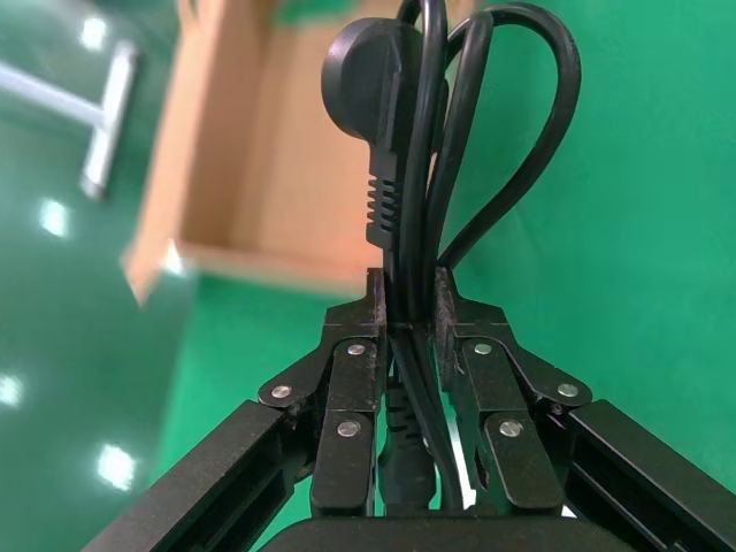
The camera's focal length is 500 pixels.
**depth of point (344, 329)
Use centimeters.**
It's roughly 13.4 cm from the lens.

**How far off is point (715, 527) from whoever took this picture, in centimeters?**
Around 7.4 cm.

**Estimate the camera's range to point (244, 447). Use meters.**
Depth: 0.092 m.

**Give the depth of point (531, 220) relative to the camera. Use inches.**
Estimated at 11.5 in.

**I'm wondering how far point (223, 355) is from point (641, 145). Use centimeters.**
~30.7 cm

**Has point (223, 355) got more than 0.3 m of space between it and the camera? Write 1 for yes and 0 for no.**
1

